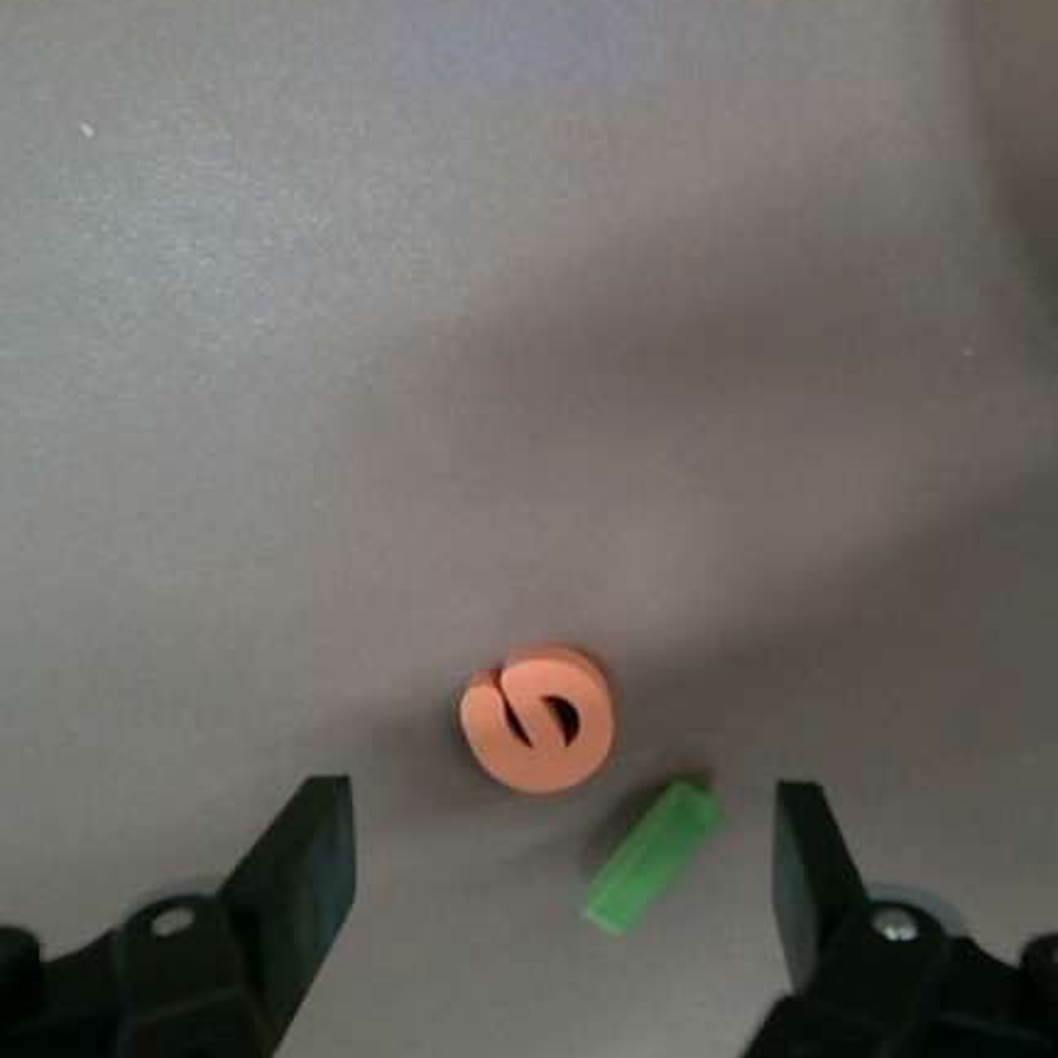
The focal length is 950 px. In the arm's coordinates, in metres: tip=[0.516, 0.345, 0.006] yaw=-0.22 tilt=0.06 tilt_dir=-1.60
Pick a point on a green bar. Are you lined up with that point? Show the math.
Green bar: at (657, 851)
Where the gripper would land: (573, 782)
Gap right in the image ≈ 0.015 m
Gap up in the image ≈ -0.011 m
Image right, in the arm's axes = (cos(yaw), sin(yaw)) = (cos(-0.22), sin(-0.22)) = (0.976, -0.218)
Image up, in the arm's axes = (-sin(yaw), cos(yaw)) = (0.218, 0.976)
Move = gap right · image right + gap up · image up = 0.015 · (0.976, -0.218) + (-0.011) · (0.218, 0.976) = (0.012, -0.014) m
New position = tip + move = (0.516, 0.345) + (0.012, -0.014) = (0.528, 0.331) m
Distance to move = √(0.012² + (-0.014)²) = 0.018 m
Lined up (within 0.02 m)? 0.018 < 0.02, so yes
